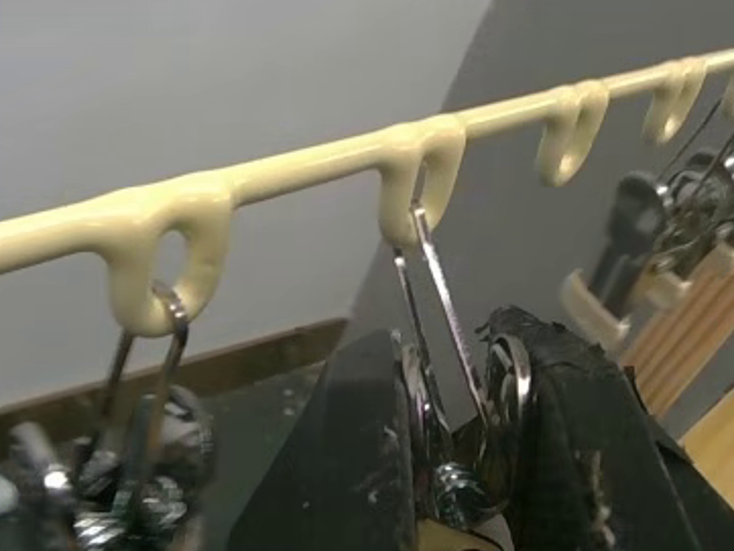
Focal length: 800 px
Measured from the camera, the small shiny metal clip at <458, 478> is 9 centimeters away.
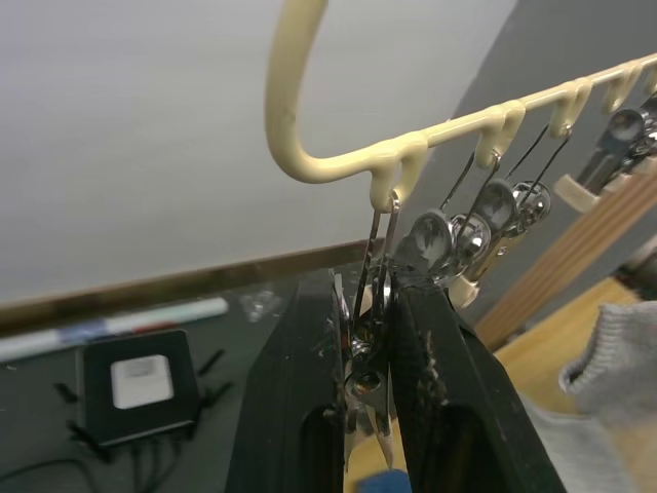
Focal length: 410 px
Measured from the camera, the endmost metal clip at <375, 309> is 9 centimeters away.
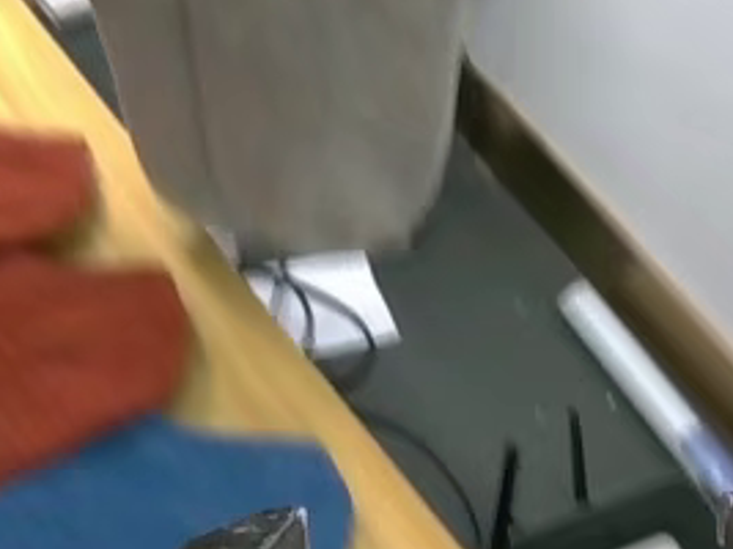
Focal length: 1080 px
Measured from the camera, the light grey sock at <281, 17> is 33 centimeters away.
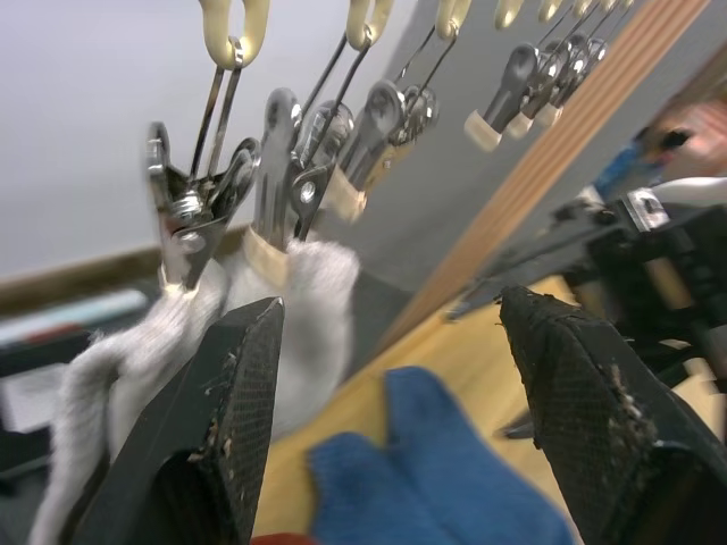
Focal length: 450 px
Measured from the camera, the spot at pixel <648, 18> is 40 centimeters away.
